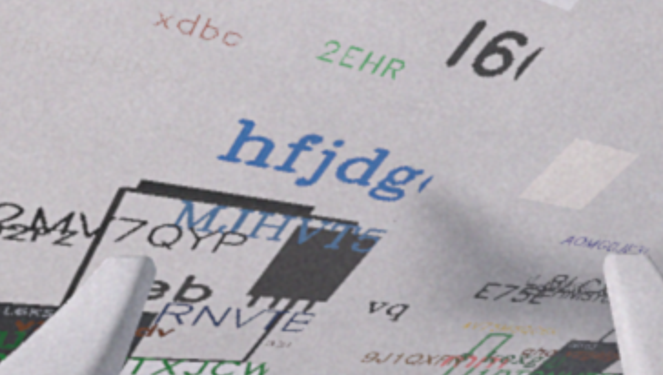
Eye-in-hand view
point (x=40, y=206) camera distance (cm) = 19
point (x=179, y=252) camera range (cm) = 21
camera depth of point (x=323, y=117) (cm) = 18
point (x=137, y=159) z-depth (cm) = 18
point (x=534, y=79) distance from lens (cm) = 18
